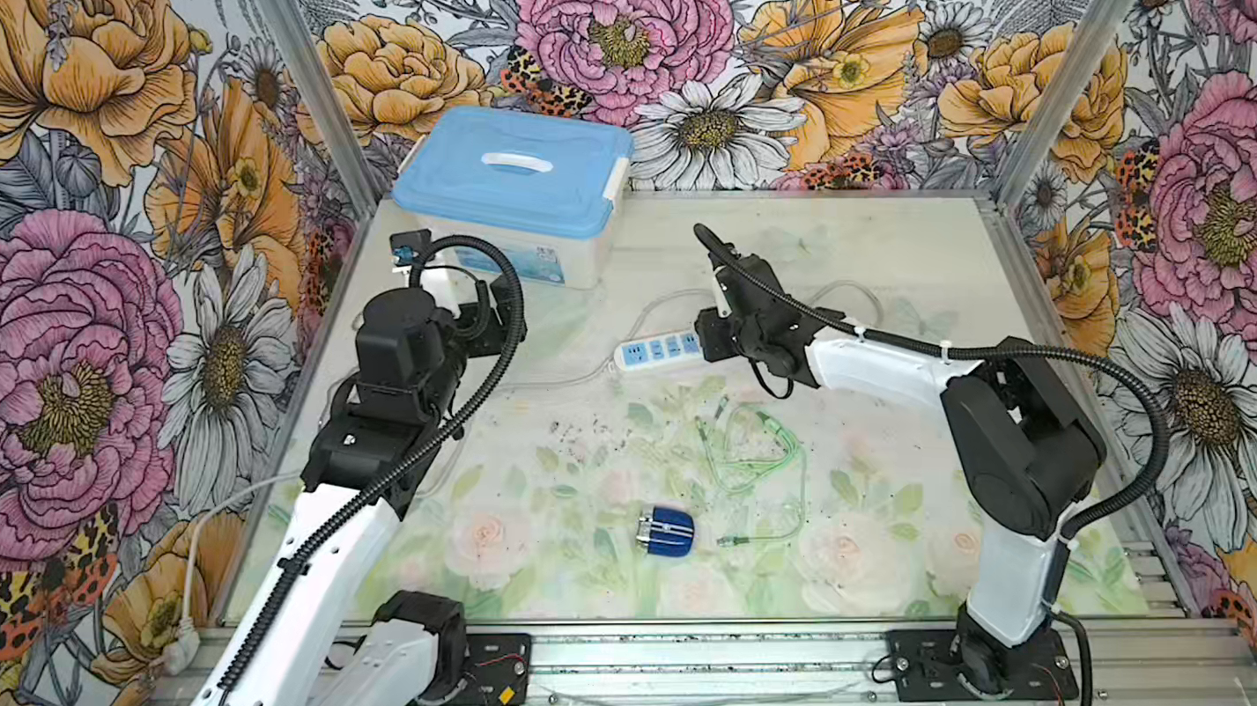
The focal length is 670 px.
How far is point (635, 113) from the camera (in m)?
1.149
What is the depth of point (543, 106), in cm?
113.5
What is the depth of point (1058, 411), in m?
0.522
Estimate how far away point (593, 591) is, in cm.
81.3
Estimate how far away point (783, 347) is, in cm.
71.2
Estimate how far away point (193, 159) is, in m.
0.805
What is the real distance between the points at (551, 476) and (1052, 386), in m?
0.623
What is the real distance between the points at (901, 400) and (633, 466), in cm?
42.4
